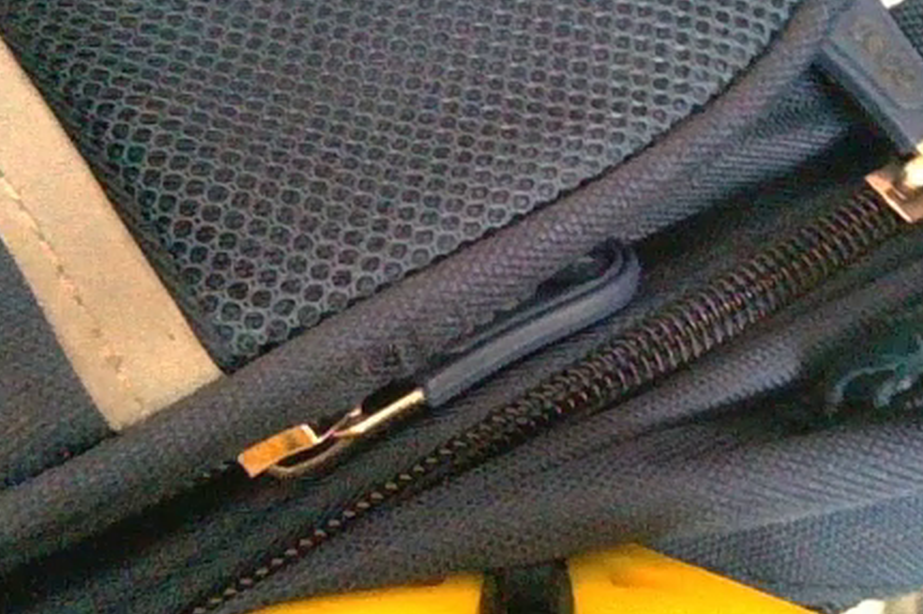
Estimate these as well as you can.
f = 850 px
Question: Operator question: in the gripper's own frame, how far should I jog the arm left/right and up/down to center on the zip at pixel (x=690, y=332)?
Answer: Right by 17 millimetres, then up by 27 millimetres

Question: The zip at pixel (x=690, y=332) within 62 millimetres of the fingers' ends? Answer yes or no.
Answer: Yes

